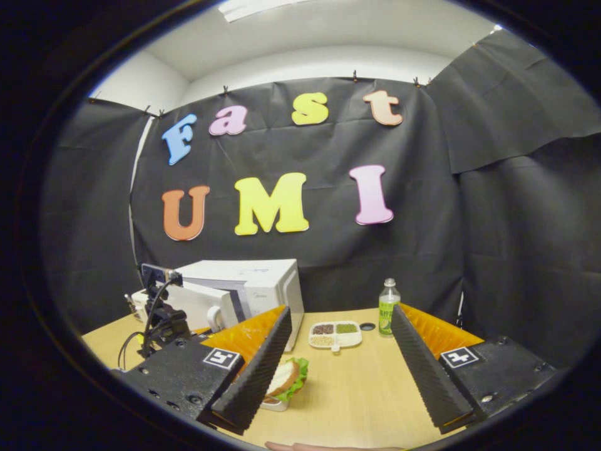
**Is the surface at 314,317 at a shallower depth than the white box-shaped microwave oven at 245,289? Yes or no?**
No.

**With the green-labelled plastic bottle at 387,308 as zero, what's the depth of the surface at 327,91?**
The surface at 327,91 is farther by 43.5 cm.

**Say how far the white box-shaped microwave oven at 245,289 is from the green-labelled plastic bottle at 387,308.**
Looks like 37.0 cm.

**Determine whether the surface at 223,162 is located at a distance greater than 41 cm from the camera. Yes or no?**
Yes.

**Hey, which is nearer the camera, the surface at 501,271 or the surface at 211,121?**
The surface at 501,271, by the look of it.

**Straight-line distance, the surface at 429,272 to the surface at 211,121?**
My estimate is 148.9 cm.

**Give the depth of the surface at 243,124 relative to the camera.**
Maybe 94.2 cm.

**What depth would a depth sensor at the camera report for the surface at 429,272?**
About 73.0 cm.

